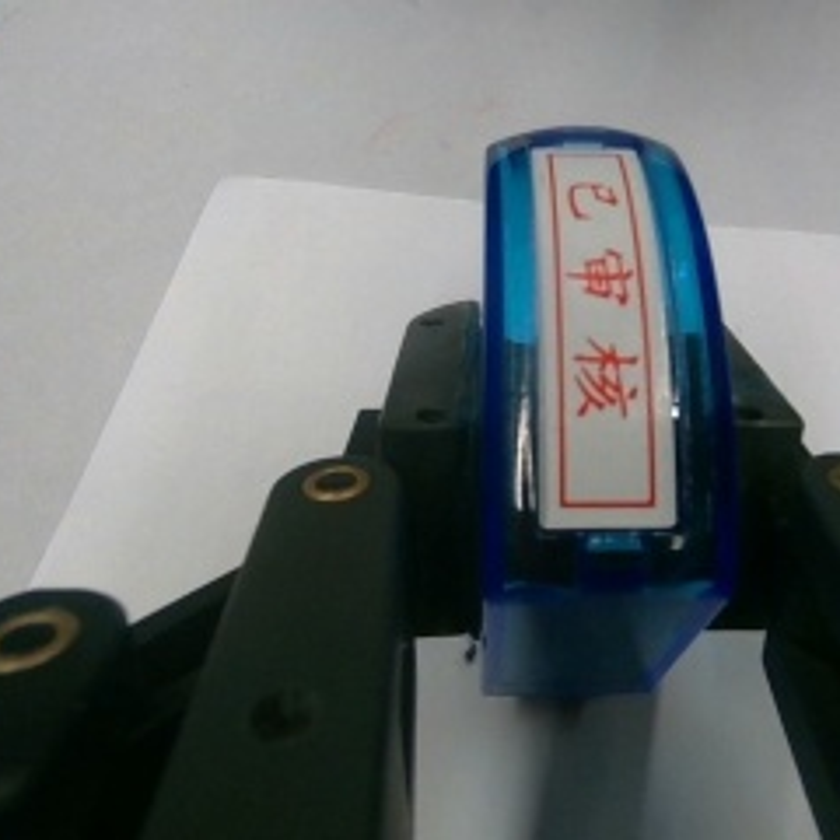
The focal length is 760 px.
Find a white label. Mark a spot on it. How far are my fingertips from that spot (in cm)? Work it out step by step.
Where the fingertips would meet: at (555, 387), depth ≈ 10.8 cm
White label: at (607, 446), depth ≈ 7.4 cm
Ahead = object depth - fingertip depth = 7.4 - 10.8 = -3.4 cm
Right of the fingertips ≈ 0.4 cm
Down from the fingertips ≈ 0.7 cm
Distance = sqrt(ahead^2 + right^2 + down^2) = sqrt((-3.4)^2 + 0.4^2 + 0.7^2) = 3.5 cm
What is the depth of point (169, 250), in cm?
13.5
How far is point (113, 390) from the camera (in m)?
0.123
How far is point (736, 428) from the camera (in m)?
0.080
